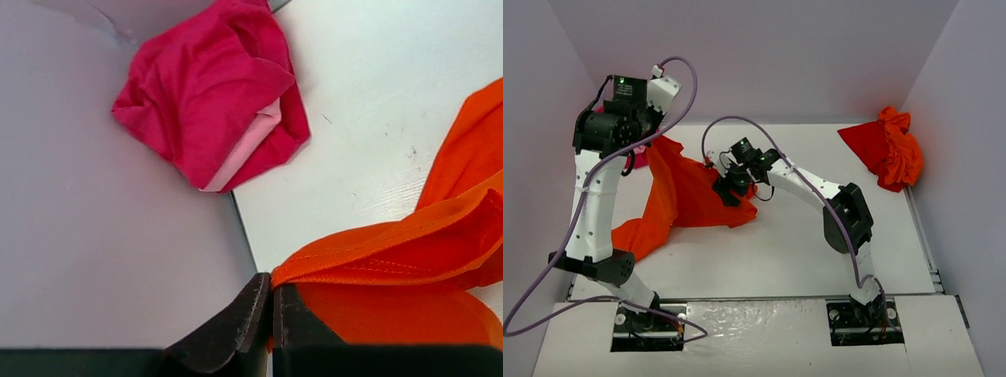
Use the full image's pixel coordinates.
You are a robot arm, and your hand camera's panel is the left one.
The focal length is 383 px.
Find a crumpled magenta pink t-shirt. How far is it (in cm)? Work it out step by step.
Position in the image: (210, 93)
Endpoints: (135, 137), (289, 60)
Size in the image = √((289 - 135)² + (137 - 60)²) = 172 px
Actual size ≈ 23.9 cm
Distance from the camera = focal length · actual size / size in the image = 383 · 23.9 / 172 = 53.2 cm
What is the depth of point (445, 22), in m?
0.46
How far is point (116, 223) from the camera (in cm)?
45.8
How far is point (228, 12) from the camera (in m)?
0.49
